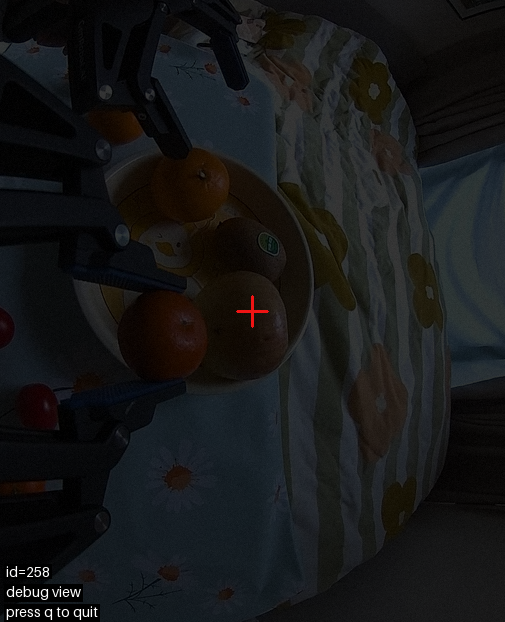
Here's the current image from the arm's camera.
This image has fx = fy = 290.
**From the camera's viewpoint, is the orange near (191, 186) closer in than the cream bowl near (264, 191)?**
Yes.

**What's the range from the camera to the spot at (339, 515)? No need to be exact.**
Approximately 484 mm.

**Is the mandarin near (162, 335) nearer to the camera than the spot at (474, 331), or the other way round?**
The nearer one is the mandarin near (162, 335).

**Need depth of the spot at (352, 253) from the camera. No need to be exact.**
670 mm from the camera.

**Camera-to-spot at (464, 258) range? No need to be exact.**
Maybe 1097 mm.

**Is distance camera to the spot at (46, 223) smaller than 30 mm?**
No.

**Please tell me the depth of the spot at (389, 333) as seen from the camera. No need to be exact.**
I'd estimate 701 mm.

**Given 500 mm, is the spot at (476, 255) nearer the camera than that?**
No.

